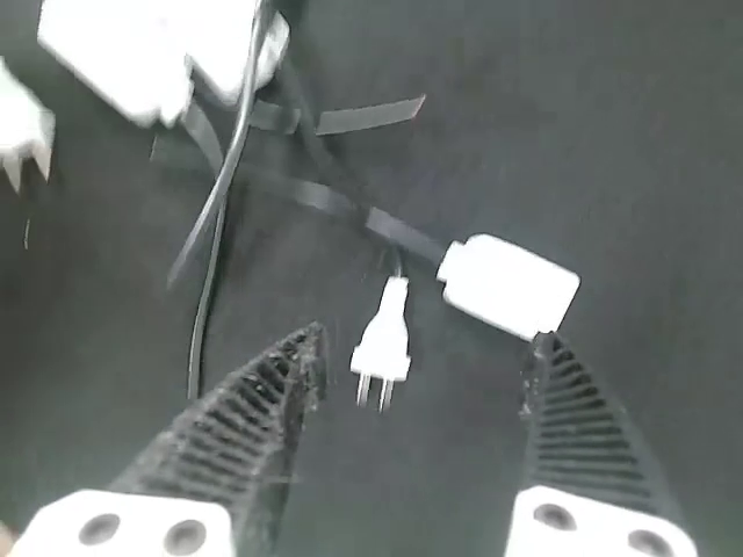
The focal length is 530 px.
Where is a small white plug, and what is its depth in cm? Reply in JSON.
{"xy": [382, 341], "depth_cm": 23.5}
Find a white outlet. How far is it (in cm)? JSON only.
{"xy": [507, 284], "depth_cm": 23.2}
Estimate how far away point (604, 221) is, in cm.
24.8
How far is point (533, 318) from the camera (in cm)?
23.3
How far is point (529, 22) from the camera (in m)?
0.238
